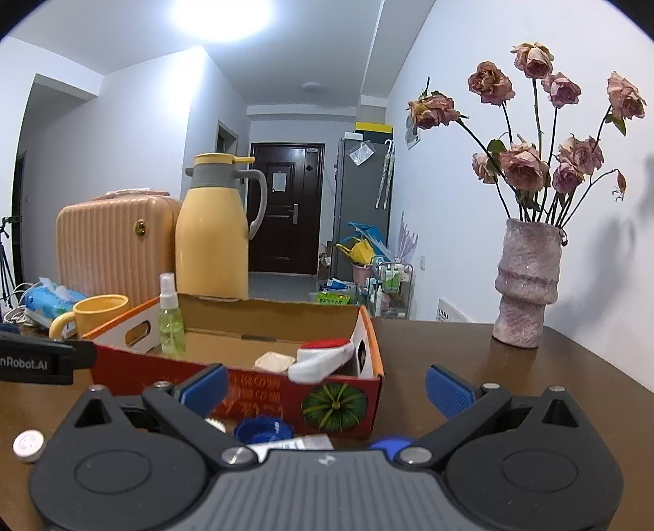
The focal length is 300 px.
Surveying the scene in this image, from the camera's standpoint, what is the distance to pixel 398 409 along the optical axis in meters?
0.321

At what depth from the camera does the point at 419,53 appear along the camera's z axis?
1724 millimetres

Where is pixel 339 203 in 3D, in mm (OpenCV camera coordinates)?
(108, -921, 2958)

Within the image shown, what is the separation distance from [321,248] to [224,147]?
206.3cm

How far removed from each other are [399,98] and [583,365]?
2920 mm

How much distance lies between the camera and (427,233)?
1.797m

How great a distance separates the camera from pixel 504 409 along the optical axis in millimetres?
75

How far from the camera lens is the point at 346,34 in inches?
79.91

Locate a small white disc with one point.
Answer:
[27, 445]

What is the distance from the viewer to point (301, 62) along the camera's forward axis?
261.6cm

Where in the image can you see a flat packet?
(303, 443)

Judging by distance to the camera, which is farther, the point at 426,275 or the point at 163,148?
the point at 163,148

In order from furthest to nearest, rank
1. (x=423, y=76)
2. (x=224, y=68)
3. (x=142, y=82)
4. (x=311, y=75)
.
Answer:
(x=311, y=75) → (x=224, y=68) → (x=142, y=82) → (x=423, y=76)

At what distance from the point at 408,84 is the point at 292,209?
2.745 meters

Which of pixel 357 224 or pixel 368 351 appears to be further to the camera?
pixel 357 224

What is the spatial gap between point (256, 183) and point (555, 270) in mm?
4676

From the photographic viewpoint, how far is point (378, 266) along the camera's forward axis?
2197mm

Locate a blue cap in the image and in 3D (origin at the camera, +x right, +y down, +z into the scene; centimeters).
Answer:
[262,429], at (-5.9, 12.0, 24.9)

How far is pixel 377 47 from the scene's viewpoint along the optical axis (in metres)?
2.017

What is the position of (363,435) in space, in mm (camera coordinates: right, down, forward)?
(34, 133, 267)
